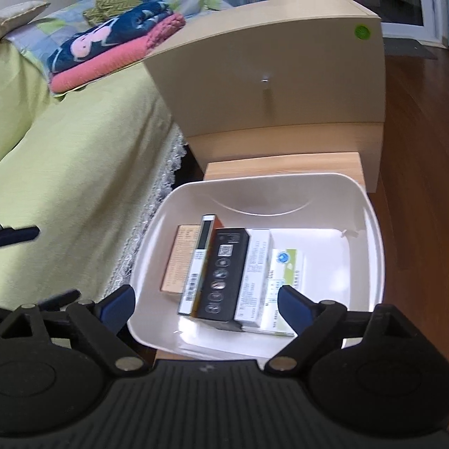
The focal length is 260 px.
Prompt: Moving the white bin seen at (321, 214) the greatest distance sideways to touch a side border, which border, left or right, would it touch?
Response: left

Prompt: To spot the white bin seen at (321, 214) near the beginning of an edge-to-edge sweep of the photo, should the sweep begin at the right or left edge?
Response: right

